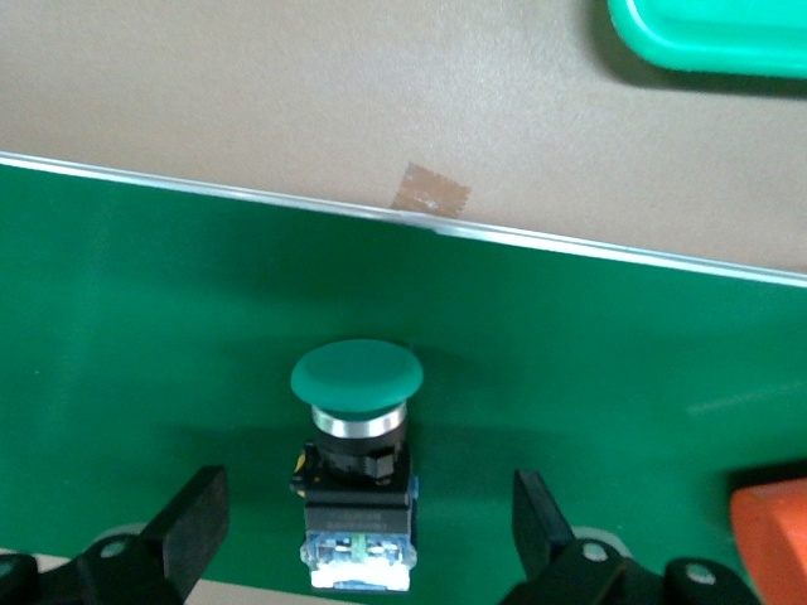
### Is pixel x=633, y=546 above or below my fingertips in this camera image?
Below

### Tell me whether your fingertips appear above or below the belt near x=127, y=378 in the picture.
Below

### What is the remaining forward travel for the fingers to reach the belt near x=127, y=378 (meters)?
0.007 meters

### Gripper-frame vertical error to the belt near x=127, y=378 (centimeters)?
Up 3.4 centimeters

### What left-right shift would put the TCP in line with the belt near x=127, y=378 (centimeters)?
Left 8.5 centimeters

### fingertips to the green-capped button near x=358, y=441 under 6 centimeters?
Yes

